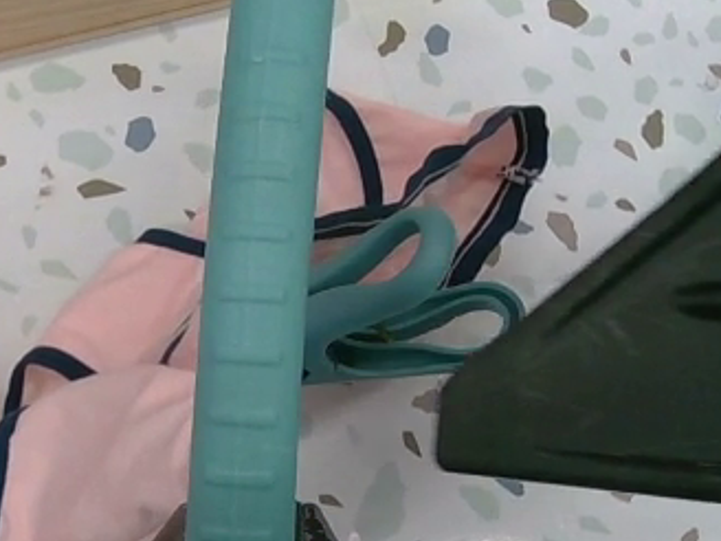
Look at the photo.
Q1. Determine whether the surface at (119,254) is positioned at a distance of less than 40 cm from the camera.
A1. Yes.

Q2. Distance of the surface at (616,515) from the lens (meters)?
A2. 0.37 m.

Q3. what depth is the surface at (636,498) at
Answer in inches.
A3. 15 in.

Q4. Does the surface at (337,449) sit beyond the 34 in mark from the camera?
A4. No.

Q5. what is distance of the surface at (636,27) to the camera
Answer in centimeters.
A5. 45 cm.

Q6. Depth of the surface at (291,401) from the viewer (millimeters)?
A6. 86 mm.

